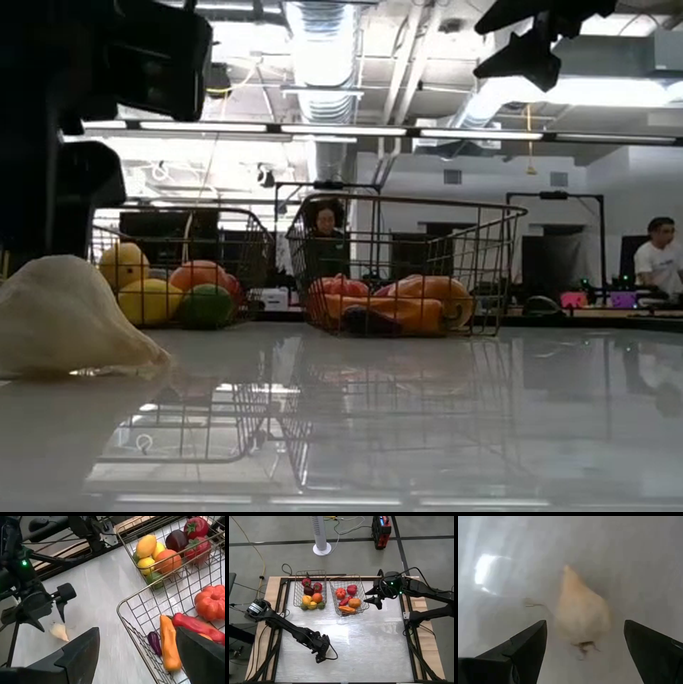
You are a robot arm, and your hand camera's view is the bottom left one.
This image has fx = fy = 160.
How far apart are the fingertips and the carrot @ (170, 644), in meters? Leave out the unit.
0.253
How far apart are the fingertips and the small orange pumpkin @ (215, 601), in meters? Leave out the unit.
0.295
